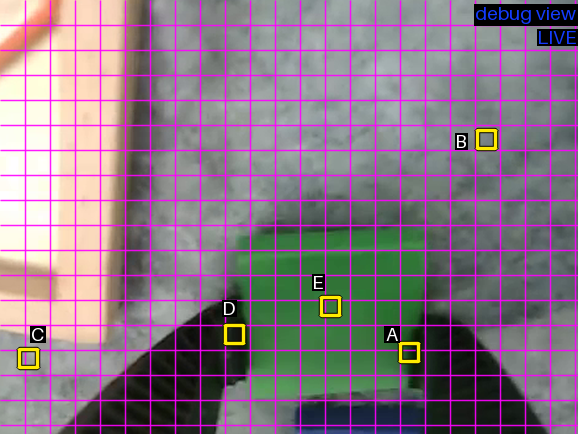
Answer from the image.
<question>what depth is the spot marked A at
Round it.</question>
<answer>about 5 inches</answer>
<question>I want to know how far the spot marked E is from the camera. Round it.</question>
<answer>about 4 inches</answer>
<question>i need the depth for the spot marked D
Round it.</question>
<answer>about 4 inches</answer>
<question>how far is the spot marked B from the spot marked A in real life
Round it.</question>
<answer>about 2 inches</answer>
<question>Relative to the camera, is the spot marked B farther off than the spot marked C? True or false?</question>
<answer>false</answer>
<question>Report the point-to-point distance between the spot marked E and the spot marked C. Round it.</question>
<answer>about 3 inches</answer>
